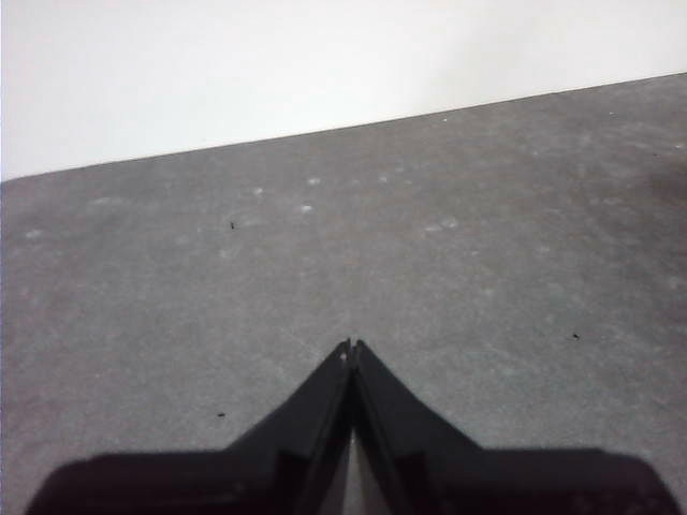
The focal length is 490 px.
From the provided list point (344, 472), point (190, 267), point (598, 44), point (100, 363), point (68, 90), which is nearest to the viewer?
point (344, 472)

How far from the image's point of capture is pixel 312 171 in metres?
0.609

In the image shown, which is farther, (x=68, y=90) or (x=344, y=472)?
(x=68, y=90)

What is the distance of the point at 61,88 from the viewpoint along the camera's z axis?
2.153ft

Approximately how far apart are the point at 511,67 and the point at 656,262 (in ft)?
1.642

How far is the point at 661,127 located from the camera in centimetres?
60.8

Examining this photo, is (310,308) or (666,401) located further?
(310,308)

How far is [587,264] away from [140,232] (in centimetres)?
41.9

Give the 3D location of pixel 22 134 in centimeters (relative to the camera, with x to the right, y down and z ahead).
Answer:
(-45.5, -17.1, 67.5)

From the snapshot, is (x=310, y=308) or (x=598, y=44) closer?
(x=310, y=308)

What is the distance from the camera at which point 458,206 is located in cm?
48.0

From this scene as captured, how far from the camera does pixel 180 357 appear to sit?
330 millimetres

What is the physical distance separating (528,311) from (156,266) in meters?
0.317

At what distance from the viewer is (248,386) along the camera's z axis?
30.1 cm

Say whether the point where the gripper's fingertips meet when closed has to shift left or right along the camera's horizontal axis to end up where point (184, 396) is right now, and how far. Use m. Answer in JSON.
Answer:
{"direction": "left", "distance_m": 0.102}

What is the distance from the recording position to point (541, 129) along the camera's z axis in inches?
25.56

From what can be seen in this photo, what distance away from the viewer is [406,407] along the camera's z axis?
93 millimetres

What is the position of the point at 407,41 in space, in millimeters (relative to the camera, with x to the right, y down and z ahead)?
(81, -317, 714)

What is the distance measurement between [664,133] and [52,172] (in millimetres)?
817

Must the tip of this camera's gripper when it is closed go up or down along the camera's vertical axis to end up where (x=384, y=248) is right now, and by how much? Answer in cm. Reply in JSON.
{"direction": "up", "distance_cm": 3.6}

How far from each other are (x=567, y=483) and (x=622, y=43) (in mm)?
911

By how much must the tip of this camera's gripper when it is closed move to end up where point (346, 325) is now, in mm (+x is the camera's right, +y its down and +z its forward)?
(-4, 20, 208)

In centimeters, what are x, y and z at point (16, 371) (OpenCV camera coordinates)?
(-23.0, 7.8, 33.5)

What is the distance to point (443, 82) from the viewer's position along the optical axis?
75.6cm

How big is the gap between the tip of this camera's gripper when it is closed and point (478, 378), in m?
0.176

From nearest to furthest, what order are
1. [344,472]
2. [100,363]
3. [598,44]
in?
[344,472], [100,363], [598,44]

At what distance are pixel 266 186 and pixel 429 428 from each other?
1.715 feet
